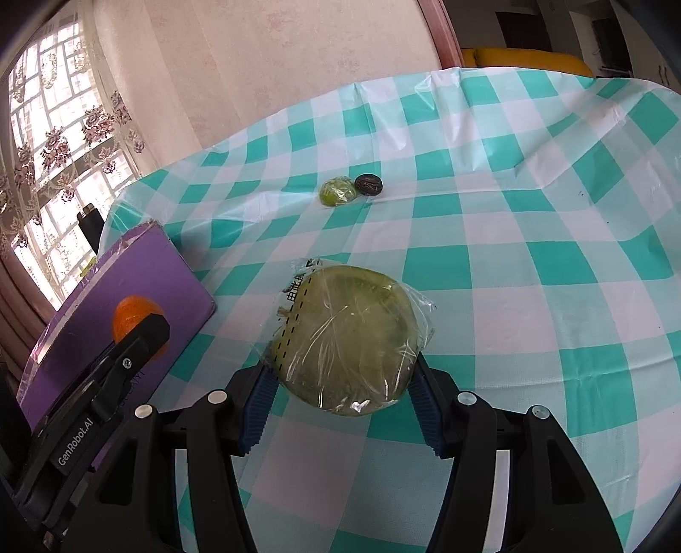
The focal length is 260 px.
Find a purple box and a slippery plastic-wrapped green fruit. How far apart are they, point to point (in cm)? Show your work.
Purple box: at (143, 263), depth ~ 19.1 cm
Slippery plastic-wrapped green fruit: at (344, 350), depth ~ 9.6 cm
Difference in the image plane ~ 18.9 cm
Depth difference = 19.1 - 9.6 = 9.5 cm
Total distance = sqrt(difference in the image plane**2 + depth difference**2) = sqrt(18.9**2 + 9.5**2) = 21.2 cm
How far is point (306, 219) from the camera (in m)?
0.368
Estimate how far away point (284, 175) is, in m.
0.454
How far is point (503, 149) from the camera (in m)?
0.292
